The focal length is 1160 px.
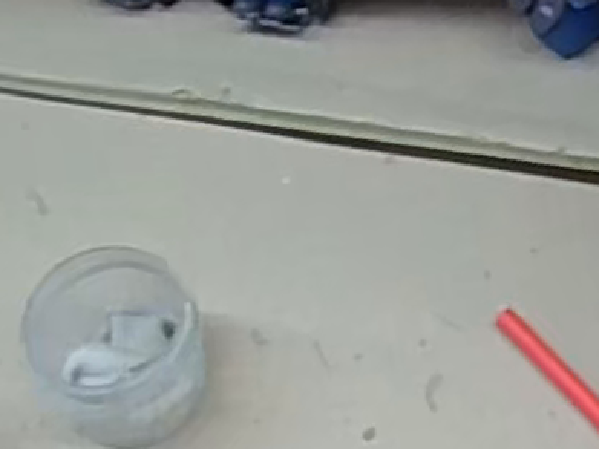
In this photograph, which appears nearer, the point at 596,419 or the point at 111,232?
the point at 596,419

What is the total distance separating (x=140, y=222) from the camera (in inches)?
17.27

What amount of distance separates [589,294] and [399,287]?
0.217 feet

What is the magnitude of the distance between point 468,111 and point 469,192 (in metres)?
0.030

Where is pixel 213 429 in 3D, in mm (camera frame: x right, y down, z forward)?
(-29, 69, 387)

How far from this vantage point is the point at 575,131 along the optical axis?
415 mm

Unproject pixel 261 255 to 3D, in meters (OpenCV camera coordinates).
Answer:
(-0.014, 0.011, 0.423)

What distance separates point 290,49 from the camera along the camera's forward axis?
18.06 inches

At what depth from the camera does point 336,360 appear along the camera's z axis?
1.298ft

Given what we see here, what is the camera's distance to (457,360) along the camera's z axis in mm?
390

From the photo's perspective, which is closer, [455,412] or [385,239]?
[455,412]

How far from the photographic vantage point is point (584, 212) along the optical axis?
416 millimetres

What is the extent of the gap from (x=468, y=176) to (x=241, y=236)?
0.087 metres

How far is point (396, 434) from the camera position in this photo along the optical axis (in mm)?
378

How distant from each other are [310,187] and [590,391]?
0.129m

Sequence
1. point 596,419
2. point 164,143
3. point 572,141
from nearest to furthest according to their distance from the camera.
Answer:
point 596,419 < point 572,141 < point 164,143

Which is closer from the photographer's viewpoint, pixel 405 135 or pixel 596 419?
pixel 596 419

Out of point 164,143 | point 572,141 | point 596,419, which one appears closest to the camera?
point 596,419

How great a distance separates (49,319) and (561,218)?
18.3 cm

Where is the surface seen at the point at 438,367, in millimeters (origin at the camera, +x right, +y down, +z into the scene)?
(47, 48, 390)

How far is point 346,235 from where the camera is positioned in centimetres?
42.3

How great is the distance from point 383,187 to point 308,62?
60 millimetres

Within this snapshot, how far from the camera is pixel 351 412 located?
1.262 feet
